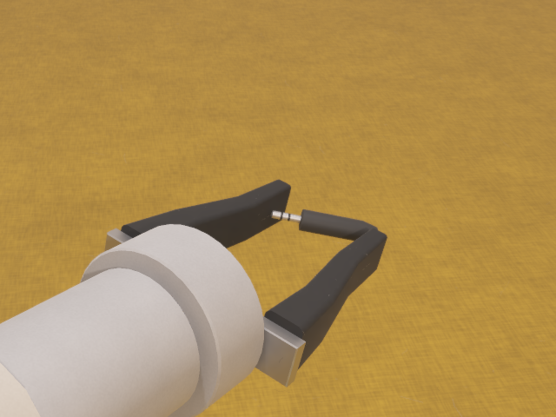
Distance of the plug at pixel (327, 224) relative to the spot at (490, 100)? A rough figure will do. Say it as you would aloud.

eight hundred eighteen millimetres

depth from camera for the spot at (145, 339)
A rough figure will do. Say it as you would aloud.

two hundred sixty-eight millimetres

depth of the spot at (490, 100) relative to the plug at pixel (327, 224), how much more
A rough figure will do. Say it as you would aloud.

seven hundred sixty-one millimetres

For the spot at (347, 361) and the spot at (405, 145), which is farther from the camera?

the spot at (405, 145)

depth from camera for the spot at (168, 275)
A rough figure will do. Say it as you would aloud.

two hundred eighty-six millimetres

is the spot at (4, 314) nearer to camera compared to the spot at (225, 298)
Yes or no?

no

